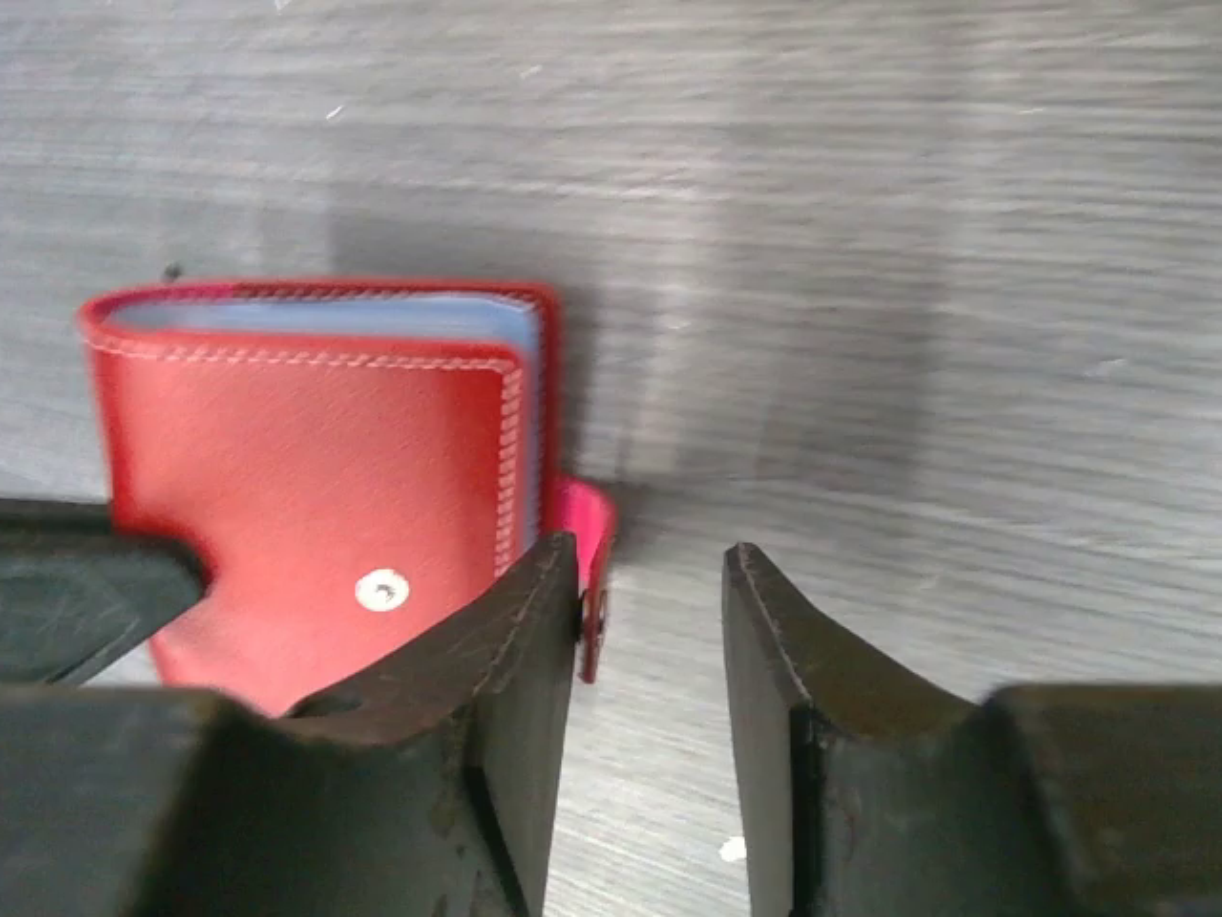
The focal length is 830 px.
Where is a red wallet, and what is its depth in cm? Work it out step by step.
Location: (319, 453)
Edges: (113, 510), (557, 462)
Size in the image = √((557 - 113)² + (510 - 462)²) = 447 px
Actual size ≈ 8.1 cm
Distance = focal length × actual size / size in the image = 830 × 8.1 / 447 = 15.0 cm
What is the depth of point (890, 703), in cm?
7.4
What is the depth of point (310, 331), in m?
0.140
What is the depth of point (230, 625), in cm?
15.9
